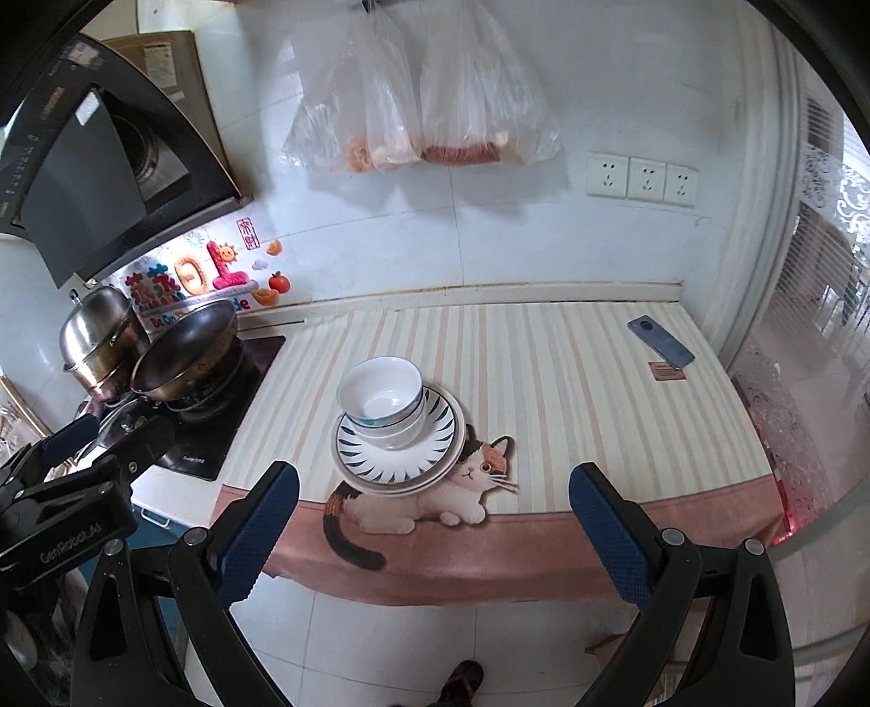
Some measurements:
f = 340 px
Q1. Please compare the dark wok at [194, 345] and the plain white bowl at [379, 391] and say which is nearer to the camera.
A1. The plain white bowl.

Q2. From this photo, how wide is the plain white bowl at [379, 391]? Round it. Say it as you would aloud.
A2. Eleven centimetres.

Q3. What's the depth of the phone at [653, 335] in this frame? Round it. Say it as you would aloud.
A3. Fifty-eight centimetres.

